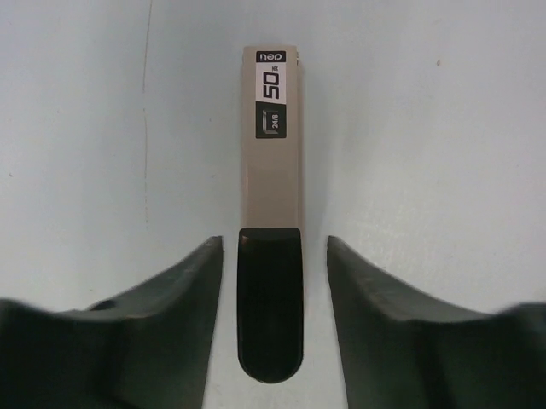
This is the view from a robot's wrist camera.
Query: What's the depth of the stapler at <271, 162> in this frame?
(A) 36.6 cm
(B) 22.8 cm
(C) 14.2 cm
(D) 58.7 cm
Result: C
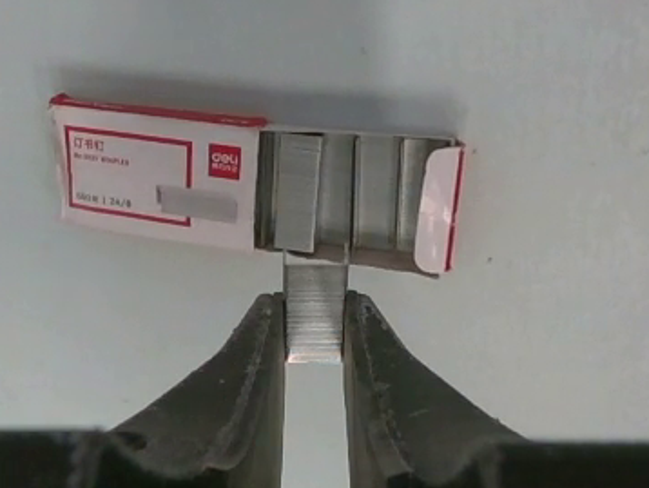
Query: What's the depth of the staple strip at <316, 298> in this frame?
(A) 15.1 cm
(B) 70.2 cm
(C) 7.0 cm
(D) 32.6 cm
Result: A
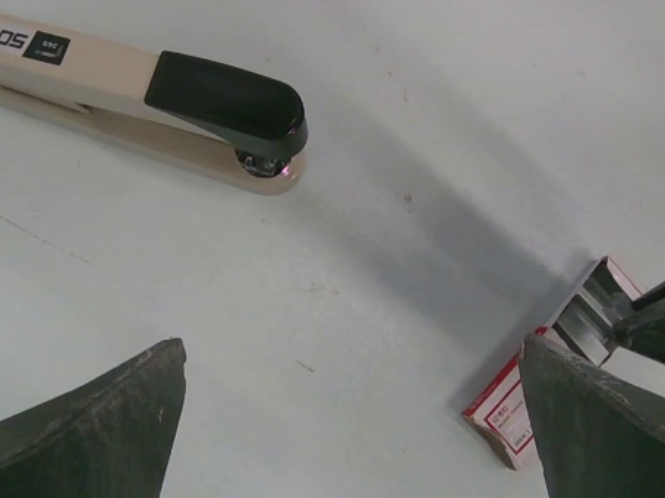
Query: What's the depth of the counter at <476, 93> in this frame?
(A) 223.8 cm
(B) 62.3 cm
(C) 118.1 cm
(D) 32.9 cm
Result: D
